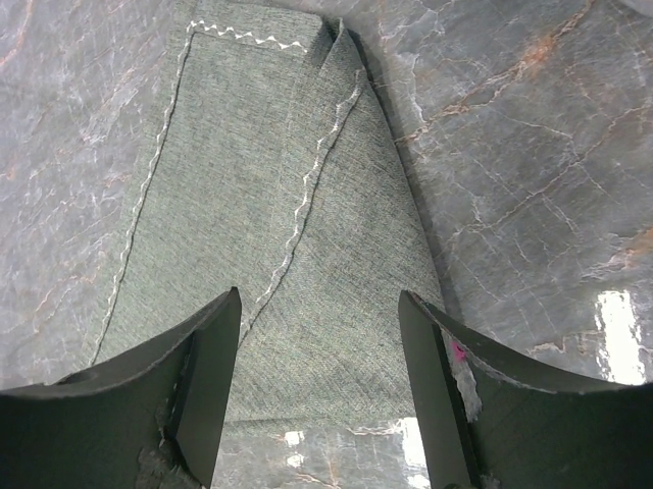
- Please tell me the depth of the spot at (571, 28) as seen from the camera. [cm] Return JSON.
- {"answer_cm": 18.2}
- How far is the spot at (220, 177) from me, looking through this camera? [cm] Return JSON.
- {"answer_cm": 29.9}
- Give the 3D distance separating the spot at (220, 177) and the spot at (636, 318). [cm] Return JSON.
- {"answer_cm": 26.1}
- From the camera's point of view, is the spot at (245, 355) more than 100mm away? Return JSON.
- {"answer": true}
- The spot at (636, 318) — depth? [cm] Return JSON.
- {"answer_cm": 16.8}
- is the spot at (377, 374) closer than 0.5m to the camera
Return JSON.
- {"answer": true}
